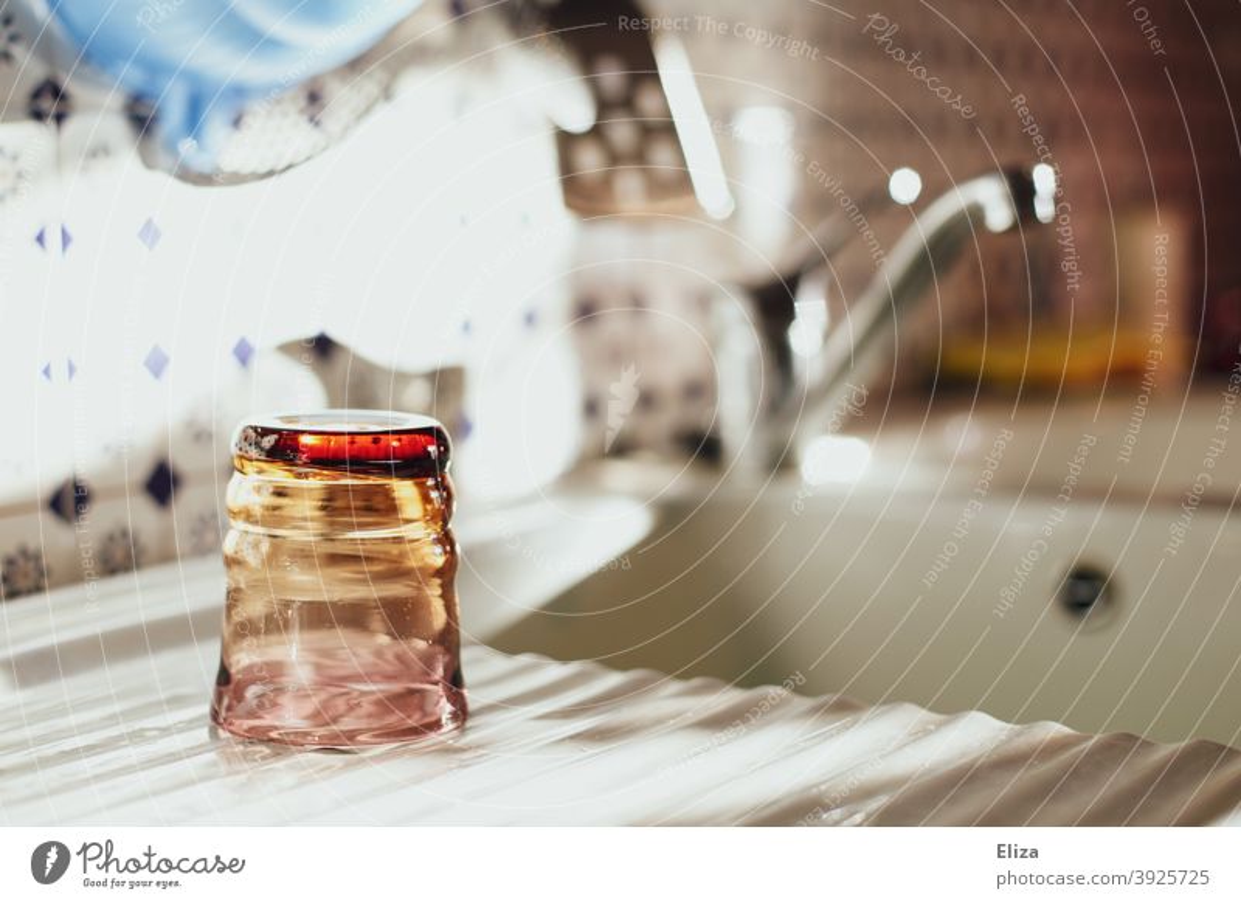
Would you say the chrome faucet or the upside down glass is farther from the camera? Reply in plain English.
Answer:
Probably the chrome faucet.
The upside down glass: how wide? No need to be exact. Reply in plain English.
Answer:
I'd say 7 cm.
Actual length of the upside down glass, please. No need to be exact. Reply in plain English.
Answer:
Somewhere around 10 cm.
